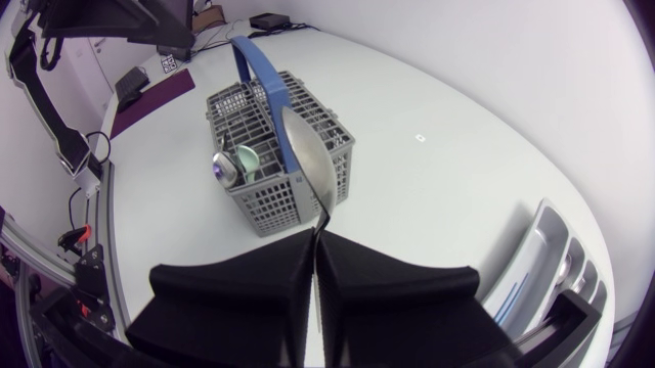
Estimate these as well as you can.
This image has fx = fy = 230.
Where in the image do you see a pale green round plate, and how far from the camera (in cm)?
not in view
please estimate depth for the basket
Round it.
25 cm
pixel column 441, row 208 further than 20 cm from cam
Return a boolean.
true
